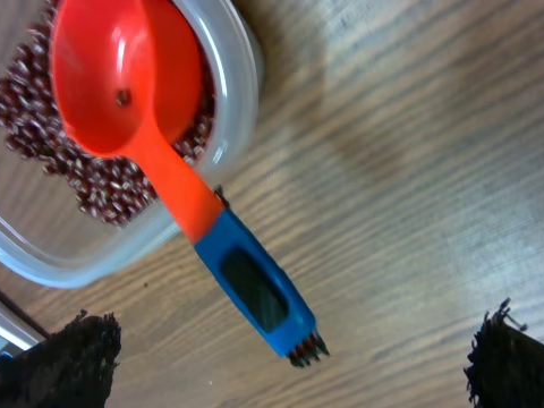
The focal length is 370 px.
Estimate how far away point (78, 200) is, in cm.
19.7
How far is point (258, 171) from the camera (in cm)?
19.9
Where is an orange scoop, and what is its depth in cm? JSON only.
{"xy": [125, 51], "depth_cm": 14.6}
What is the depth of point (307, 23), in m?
0.161
